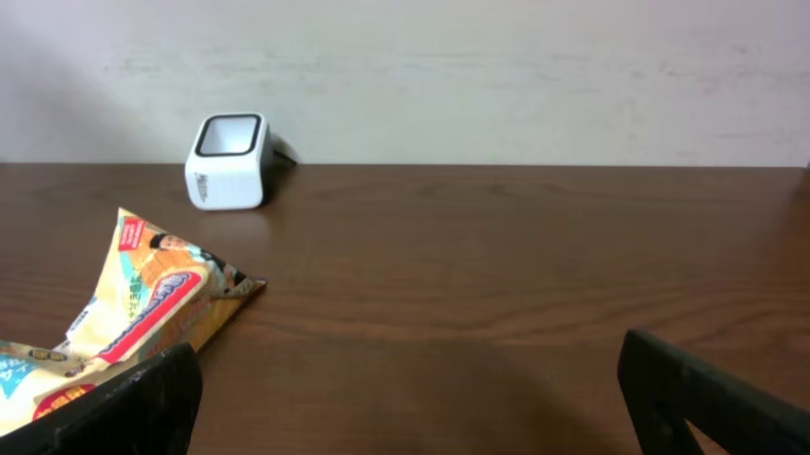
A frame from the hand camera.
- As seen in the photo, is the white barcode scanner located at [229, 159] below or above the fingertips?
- above
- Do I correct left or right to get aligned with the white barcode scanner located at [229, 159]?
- left
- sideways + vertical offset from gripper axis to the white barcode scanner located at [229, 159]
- left: 19.8cm, down: 5.4cm
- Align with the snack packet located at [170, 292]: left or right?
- left
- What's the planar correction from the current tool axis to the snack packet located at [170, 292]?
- left: 16.4cm, down: 9.1cm
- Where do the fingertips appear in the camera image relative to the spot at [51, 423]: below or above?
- above
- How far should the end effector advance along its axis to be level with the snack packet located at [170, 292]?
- about 16.9cm
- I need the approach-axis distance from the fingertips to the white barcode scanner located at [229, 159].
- about 38.3cm
